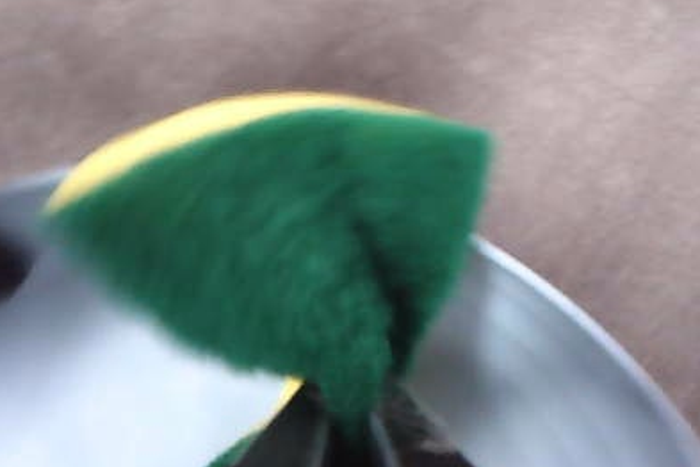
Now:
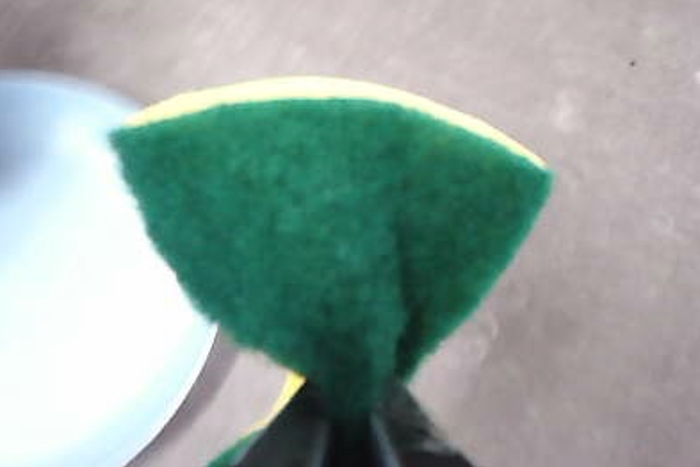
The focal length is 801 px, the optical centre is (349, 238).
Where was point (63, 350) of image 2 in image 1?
hidden
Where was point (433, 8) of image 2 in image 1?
out of view
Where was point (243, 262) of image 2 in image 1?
moved
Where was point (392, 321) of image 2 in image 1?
moved
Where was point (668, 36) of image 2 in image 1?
out of view
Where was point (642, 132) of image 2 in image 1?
out of view
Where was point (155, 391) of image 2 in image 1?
out of view
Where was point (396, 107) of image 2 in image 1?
moved
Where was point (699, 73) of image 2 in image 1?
out of view
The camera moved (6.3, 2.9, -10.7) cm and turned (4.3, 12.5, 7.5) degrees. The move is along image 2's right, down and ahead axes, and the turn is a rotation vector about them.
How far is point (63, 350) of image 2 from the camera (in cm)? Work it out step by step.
Match in image 1: hidden, so can't triangulate
Estimated depth: about 34.0 cm
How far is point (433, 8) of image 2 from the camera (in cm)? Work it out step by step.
Match in image 1: out of view, so can't triangulate
Estimated depth: about 45.3 cm
